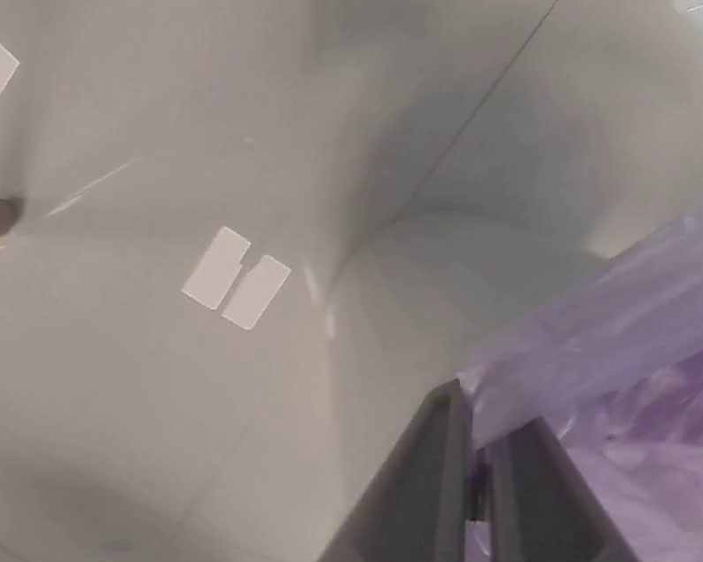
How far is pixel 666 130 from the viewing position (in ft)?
1.175

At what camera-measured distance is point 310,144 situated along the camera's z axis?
325 mm

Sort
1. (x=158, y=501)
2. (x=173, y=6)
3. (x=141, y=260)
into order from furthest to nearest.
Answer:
(x=158, y=501)
(x=141, y=260)
(x=173, y=6)

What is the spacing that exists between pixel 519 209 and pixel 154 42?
309 mm

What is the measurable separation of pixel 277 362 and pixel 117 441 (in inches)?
6.05

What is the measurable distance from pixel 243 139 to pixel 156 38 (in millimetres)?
94

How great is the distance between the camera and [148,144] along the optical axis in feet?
1.018

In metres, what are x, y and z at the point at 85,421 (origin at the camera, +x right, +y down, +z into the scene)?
(-0.216, 0.121, 0.368)

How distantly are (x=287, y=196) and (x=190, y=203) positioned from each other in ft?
0.229

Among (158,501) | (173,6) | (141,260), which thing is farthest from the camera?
(158,501)

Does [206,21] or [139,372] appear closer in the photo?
[206,21]

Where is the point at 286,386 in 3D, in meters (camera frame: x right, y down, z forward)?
(-0.052, 0.084, 0.383)

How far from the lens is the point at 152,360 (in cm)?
36.0

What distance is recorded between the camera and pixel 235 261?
0.346 m

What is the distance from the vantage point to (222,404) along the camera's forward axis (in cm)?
38.0

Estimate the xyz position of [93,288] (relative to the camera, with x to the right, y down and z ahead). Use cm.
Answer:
(-19.0, 1.3, 33.6)

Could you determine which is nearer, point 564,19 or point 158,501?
point 564,19

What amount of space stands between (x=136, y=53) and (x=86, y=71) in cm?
3.8

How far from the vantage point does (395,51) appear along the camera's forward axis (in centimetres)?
31.0

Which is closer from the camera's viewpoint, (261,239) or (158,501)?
(261,239)

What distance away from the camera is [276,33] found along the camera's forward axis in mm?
296

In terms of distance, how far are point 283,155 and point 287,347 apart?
0.147 m

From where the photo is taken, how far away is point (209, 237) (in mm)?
337
